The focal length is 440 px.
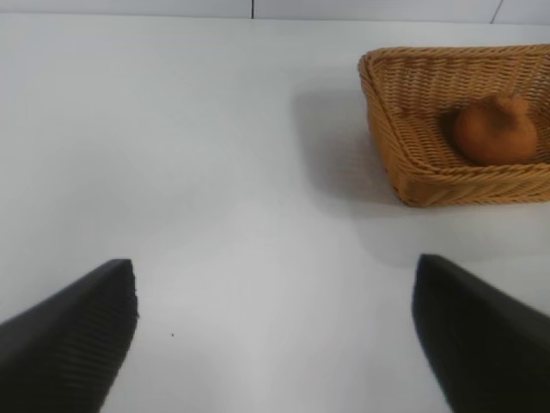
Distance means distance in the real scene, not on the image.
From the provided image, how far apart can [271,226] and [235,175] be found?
78mm

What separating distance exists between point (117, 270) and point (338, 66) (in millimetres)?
562

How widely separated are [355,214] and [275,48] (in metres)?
0.30

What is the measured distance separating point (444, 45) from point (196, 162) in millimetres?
437

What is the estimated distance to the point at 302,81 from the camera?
0.59 meters

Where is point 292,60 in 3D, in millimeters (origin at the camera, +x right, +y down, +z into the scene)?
(17, -188, 622)

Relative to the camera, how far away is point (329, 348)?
0.36 meters

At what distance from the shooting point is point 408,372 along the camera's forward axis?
358 mm

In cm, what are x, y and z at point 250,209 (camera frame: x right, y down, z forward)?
(-3.0, 1.5, 44.9)

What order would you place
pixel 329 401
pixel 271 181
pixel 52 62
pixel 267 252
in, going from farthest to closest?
1. pixel 52 62
2. pixel 271 181
3. pixel 267 252
4. pixel 329 401

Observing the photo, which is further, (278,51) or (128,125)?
(278,51)

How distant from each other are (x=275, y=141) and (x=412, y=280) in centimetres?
21.7

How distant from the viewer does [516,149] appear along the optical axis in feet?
1.57

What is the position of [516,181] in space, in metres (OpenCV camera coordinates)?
(0.212, -0.012, 0.402)

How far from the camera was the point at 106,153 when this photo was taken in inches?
19.01

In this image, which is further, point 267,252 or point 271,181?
point 271,181

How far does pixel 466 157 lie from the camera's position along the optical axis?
508 mm

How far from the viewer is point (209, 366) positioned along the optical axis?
1.142 feet

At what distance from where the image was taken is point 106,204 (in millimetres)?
439

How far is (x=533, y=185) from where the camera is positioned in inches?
17.00

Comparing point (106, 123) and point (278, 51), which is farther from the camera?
point (278, 51)

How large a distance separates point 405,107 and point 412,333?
28.0 cm

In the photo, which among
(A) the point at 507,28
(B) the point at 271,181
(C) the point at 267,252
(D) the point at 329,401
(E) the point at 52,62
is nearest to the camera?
(D) the point at 329,401
